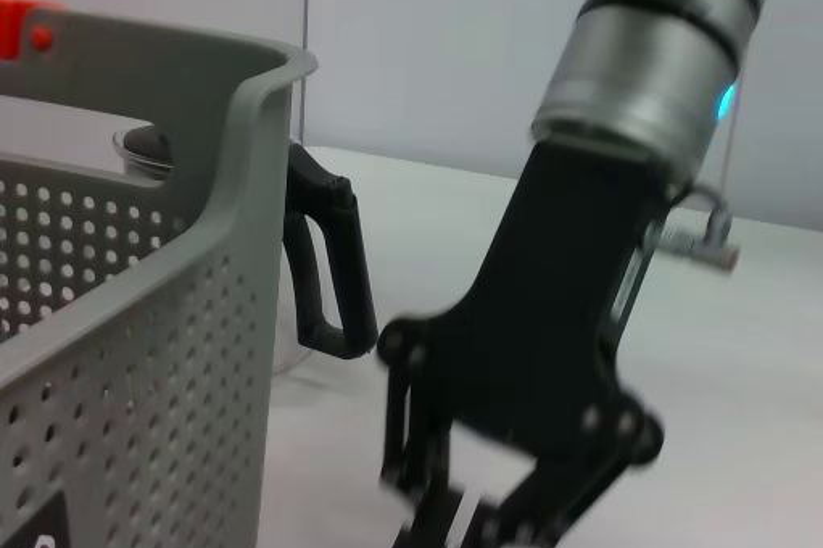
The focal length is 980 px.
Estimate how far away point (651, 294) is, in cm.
66.1
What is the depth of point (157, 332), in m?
0.255
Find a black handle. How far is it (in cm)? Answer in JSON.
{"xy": [319, 195], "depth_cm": 46.6}
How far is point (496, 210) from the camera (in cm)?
78.7
